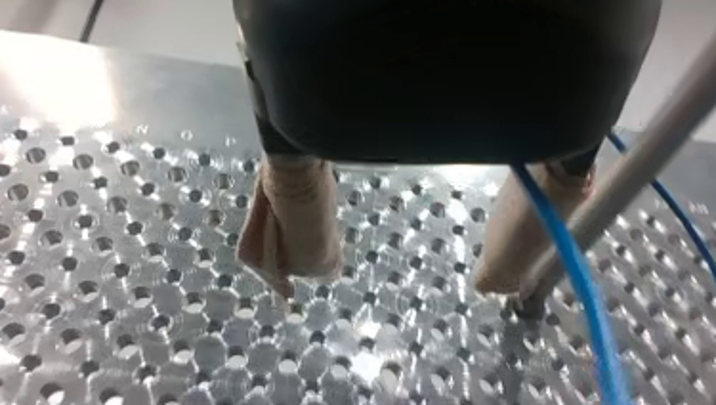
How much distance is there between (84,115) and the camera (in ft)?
0.912

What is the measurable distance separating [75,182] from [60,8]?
119 mm

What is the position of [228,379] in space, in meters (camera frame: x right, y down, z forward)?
(-0.048, 0.066, 0.216)

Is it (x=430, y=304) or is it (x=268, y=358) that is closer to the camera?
(x=268, y=358)

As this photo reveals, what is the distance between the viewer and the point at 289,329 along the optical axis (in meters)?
0.231

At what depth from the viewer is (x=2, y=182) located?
0.252 metres

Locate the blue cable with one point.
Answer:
(592, 298)

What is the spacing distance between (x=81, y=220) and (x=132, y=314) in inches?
1.95

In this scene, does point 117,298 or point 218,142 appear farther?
point 218,142

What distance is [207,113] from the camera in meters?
0.288

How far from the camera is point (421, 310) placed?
0.243 metres

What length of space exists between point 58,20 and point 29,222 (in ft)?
0.420

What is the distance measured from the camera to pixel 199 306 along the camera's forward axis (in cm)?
23.2

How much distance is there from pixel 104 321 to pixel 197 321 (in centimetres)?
3.4

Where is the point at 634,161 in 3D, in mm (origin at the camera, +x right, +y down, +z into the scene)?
(84, -12, 174)

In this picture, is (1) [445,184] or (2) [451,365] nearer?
(2) [451,365]

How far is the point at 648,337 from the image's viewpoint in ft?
0.820

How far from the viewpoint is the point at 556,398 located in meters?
0.228
